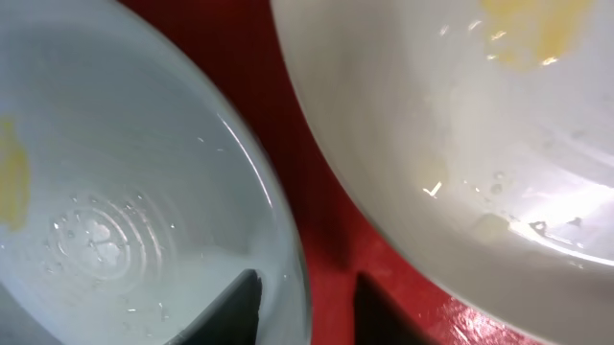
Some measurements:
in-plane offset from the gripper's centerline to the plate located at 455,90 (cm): 4 right, 6 up
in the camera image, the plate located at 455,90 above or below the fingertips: above
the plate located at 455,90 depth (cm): 8
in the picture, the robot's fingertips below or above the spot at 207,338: above
